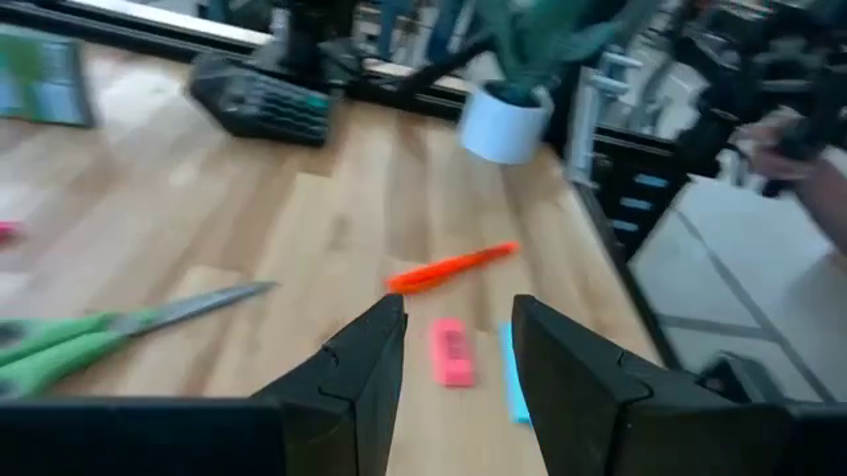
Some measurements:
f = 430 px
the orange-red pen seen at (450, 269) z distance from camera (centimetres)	35
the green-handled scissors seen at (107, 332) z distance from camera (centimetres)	24
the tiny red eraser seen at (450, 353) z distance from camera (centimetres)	30
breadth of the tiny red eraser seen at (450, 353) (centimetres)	3
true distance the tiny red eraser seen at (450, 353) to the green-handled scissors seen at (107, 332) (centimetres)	21
